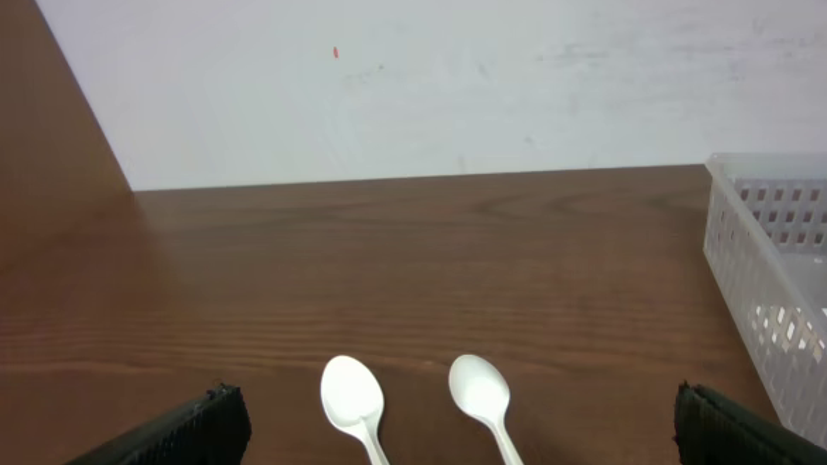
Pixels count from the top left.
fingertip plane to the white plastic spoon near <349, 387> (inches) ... 6.3
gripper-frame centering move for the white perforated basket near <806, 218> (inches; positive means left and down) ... -11.5, 2.8
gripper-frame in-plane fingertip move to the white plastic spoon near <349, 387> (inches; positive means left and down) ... 2.7, 5.7
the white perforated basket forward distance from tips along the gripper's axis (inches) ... 11.1
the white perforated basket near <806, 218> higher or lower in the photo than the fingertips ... higher
